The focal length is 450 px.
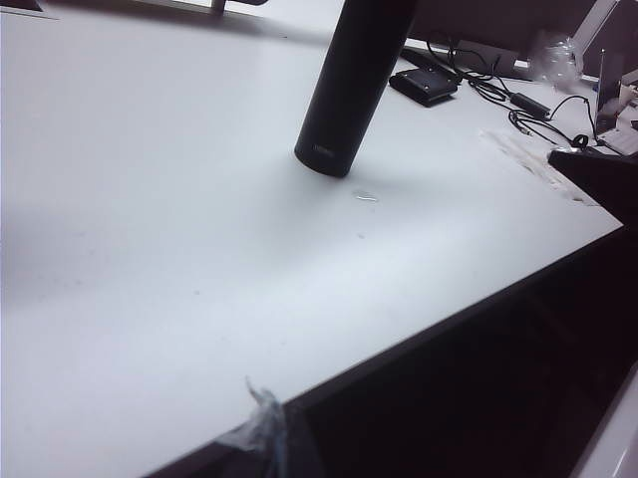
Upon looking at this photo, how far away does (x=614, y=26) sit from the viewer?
72.05 inches

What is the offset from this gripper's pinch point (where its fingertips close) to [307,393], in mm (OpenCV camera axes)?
(-2, 50, 164)

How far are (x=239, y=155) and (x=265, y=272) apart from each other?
6.33 inches

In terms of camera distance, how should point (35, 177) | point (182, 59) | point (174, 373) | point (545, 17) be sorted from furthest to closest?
point (545, 17) > point (182, 59) > point (35, 177) > point (174, 373)

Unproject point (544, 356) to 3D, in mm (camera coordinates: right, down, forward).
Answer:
(660, 352, 1382)

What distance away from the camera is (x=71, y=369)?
0.220 meters

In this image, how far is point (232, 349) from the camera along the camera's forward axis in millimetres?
262

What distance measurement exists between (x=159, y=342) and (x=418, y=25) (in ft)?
3.603

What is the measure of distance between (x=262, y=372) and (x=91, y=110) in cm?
30.1

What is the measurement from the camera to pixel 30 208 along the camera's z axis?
291 mm

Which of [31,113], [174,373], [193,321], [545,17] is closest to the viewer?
[174,373]

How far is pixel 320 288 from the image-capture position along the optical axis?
33.0 centimetres

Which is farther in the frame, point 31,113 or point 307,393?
point 31,113

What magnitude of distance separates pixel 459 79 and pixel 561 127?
269 mm

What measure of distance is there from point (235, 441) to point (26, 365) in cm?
10.5

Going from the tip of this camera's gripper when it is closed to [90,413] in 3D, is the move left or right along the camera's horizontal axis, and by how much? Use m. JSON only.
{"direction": "left", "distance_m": 0.099}

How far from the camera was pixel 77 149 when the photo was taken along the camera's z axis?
0.356m

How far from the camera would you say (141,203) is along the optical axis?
0.333 m

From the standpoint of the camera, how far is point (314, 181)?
45.0 centimetres

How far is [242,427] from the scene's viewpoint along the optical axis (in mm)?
230

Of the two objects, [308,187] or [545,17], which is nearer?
[308,187]

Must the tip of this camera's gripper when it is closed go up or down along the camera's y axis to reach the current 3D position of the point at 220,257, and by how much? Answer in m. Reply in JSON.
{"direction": "up", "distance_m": 0.026}

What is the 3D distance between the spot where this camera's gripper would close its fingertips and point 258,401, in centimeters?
15.8

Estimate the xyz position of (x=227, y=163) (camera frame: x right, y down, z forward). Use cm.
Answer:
(-9.2, -7.1, 41.8)

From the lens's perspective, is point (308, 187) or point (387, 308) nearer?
point (387, 308)

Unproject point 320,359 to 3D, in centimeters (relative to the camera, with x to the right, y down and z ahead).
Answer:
(-0.4, 7.4, 27.9)

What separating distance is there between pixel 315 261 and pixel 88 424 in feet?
0.621
